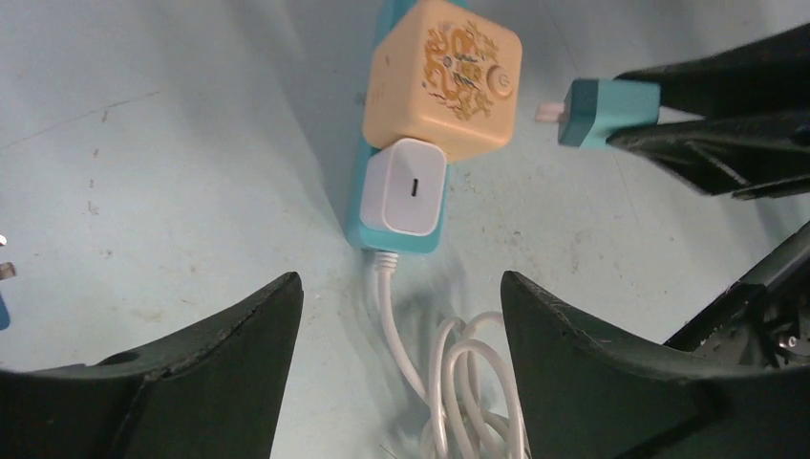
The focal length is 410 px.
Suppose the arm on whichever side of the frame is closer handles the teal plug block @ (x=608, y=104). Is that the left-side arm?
no

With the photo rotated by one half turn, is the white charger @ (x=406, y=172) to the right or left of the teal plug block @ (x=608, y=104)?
right

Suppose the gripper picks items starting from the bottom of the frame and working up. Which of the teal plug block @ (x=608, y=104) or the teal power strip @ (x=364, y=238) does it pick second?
the teal plug block

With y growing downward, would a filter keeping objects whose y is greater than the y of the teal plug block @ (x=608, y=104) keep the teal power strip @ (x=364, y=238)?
yes

